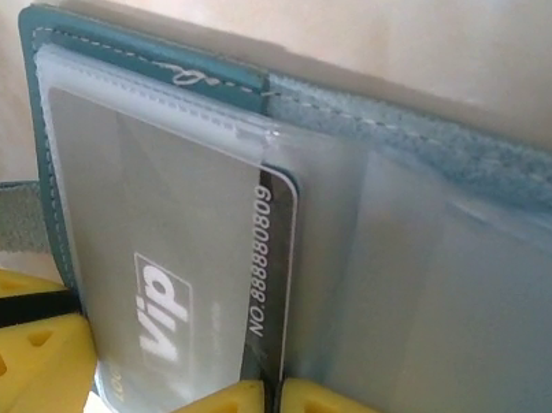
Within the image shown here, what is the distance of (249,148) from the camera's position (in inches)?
2.90

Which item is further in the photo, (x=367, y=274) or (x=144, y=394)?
(x=144, y=394)

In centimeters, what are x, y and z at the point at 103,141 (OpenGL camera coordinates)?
(-3.0, 1.1, -9.2)

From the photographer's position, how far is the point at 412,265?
0.067 m

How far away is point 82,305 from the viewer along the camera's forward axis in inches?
4.89

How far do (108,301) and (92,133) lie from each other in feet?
0.129

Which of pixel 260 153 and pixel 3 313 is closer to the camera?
pixel 260 153

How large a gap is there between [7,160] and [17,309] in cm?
4.0

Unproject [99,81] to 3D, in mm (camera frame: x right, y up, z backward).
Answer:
(-29, 20, -87)

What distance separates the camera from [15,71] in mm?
118

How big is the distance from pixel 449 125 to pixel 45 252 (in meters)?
0.105

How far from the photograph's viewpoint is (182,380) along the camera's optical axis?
0.353 feet

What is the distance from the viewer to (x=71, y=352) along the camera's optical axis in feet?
0.383

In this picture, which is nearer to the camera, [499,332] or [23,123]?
[499,332]

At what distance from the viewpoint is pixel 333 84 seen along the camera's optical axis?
0.237 ft

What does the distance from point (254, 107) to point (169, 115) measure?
14 mm

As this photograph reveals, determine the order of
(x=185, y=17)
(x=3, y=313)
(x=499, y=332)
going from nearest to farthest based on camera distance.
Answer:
(x=499, y=332) < (x=185, y=17) < (x=3, y=313)

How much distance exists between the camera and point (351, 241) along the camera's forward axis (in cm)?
7.2

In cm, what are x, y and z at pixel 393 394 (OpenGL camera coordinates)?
(1.7, -2.7, -7.7)

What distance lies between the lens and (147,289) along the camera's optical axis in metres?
0.102

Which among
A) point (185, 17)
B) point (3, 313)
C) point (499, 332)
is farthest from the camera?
point (3, 313)

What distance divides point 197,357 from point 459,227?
0.192ft

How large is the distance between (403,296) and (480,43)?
0.032m
